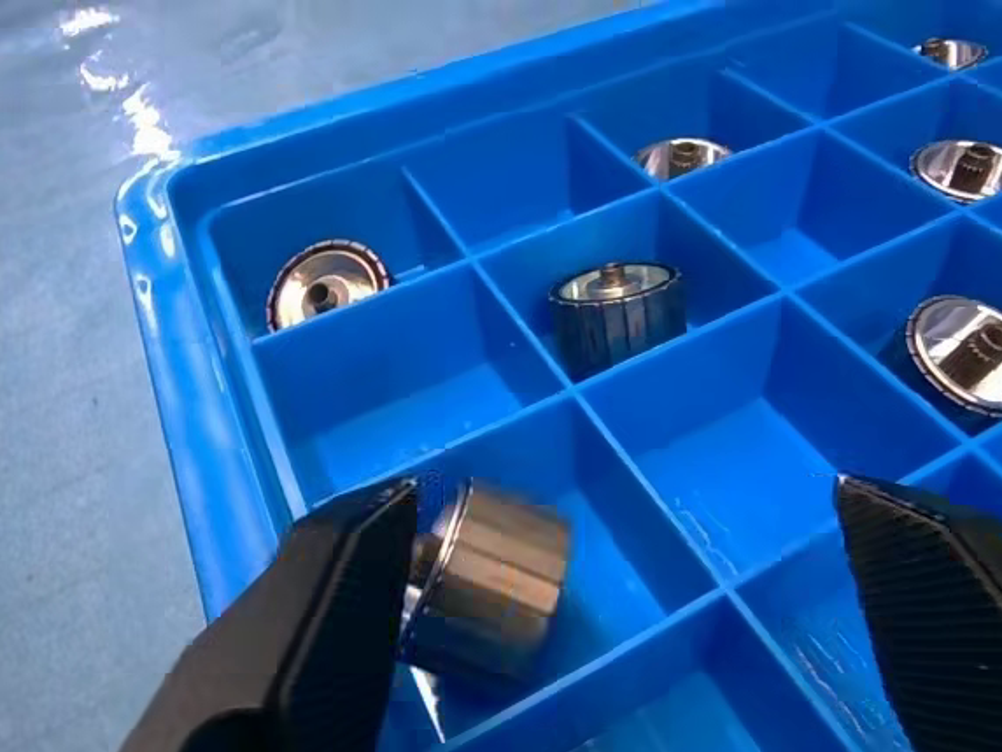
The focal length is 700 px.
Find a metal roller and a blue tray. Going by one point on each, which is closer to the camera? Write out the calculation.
Metal roller: pixel (617, 311), depth ≈ 16.5 cm
Blue tray: pixel (703, 702), depth ≈ 13.2 cm
Compare the depths: 13.2 < 16.5
Closer to the camera: blue tray
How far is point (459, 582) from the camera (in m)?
0.12
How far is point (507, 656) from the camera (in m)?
0.12
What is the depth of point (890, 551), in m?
0.09
